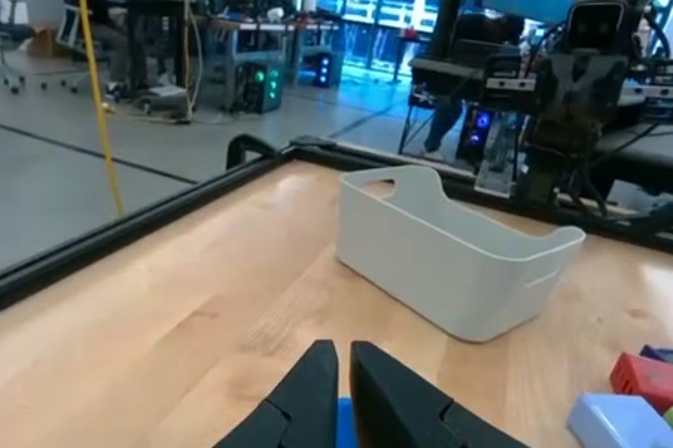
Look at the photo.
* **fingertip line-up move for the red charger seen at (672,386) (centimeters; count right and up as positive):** (25.3, -13.4)
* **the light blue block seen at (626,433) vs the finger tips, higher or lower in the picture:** lower
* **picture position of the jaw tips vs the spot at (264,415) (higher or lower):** higher
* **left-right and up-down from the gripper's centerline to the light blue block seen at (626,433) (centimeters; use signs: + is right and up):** (18.7, -13.4)
